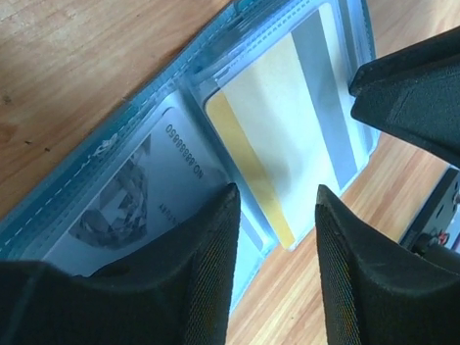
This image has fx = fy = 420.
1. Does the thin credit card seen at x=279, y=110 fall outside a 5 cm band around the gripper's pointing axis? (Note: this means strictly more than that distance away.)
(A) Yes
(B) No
B
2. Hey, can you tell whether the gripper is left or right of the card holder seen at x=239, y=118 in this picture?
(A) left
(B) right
B
